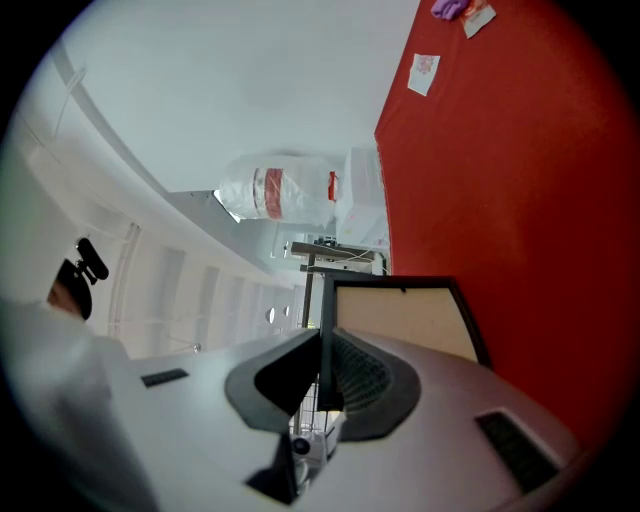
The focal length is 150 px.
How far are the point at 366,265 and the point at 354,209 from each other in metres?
2.020

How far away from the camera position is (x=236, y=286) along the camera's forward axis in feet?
14.978

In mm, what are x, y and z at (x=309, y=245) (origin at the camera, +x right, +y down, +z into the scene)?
(-196, -129, 2071)

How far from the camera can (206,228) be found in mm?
1448

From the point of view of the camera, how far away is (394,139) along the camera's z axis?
1.006 feet

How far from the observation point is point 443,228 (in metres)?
0.172

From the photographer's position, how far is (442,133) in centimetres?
15.2

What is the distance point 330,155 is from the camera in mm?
580

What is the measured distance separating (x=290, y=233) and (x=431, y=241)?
5169 mm

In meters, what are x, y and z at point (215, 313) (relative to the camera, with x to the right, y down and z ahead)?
(-3.060, 1.662, 3.582)

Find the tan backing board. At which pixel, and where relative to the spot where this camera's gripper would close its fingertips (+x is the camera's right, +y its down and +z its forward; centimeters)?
(400, 320), offset (7.6, 0.6, 1.5)

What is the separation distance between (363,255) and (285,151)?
1717mm

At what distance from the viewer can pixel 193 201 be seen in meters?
1.196

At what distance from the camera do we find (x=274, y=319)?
17.672ft

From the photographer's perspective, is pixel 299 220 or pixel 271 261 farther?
pixel 271 261

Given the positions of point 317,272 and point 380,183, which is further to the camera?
point 317,272

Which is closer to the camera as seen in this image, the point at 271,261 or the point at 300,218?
the point at 300,218

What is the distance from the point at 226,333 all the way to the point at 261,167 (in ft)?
17.310
